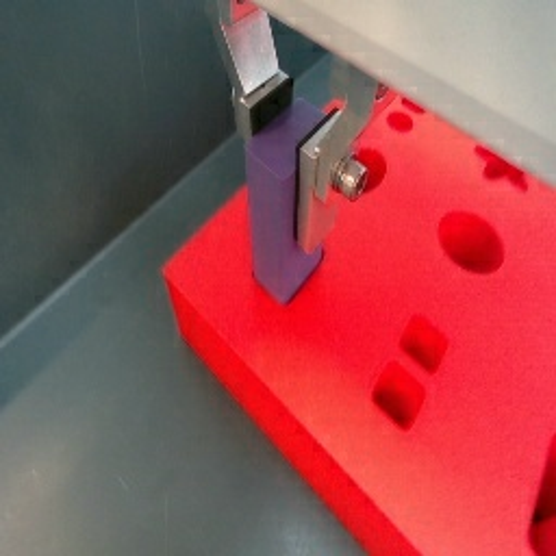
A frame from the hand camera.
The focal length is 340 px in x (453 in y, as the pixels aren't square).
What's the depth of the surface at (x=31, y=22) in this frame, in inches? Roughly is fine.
About 7in from the camera.

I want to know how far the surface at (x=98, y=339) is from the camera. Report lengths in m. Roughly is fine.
Around 0.21m.

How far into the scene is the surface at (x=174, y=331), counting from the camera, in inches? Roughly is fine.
9in or so.

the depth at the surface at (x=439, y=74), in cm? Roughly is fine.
Depth: 7cm.

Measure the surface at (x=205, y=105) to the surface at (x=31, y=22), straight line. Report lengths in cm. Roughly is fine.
That's roughly 12cm.

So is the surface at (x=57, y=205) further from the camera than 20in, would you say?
no

